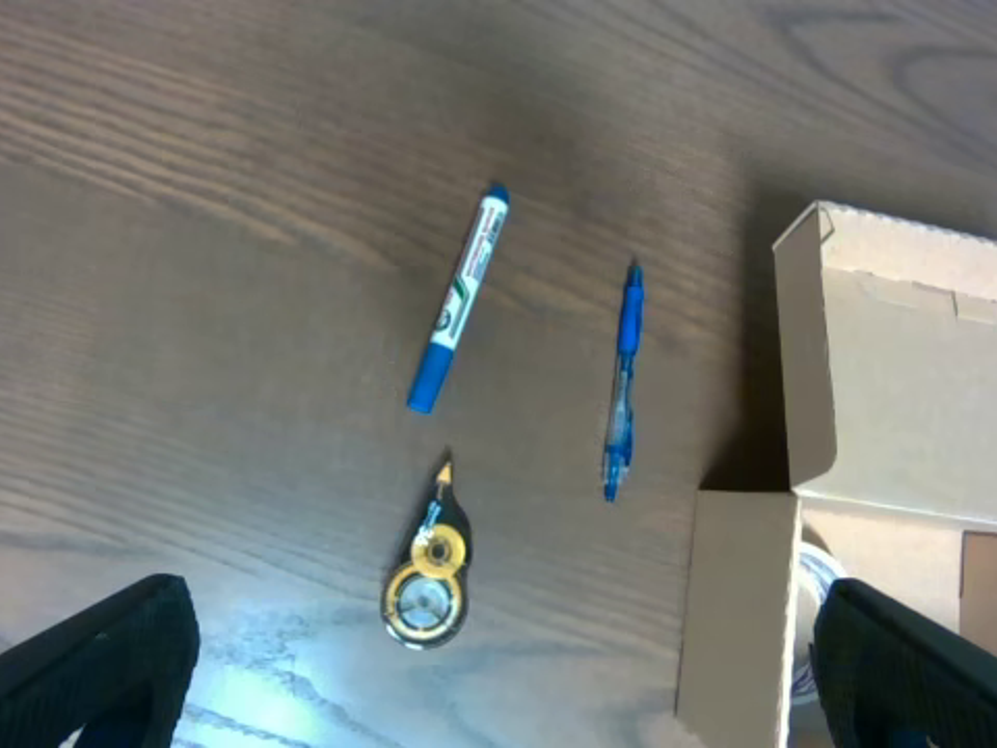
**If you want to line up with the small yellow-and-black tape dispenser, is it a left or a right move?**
left

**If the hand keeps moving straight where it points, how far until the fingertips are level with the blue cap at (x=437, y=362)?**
272 millimeters

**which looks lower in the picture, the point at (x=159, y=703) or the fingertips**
the point at (x=159, y=703)

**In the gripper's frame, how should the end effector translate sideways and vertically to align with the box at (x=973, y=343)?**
right 247 millimeters, then down 67 millimeters

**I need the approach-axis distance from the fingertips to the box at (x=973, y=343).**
250 millimeters

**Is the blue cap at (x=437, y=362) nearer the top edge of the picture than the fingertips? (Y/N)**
Y

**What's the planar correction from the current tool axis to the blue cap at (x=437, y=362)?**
left 35 millimeters, then down 88 millimeters

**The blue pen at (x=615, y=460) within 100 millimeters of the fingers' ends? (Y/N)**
N

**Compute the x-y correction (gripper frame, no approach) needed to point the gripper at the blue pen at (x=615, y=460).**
right 68 millimeters, then down 147 millimeters

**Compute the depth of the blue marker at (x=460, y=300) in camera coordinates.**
384 millimeters

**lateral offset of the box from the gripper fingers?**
right 247 millimeters

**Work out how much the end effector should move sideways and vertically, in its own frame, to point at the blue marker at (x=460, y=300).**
left 22 millimeters, then down 59 millimeters

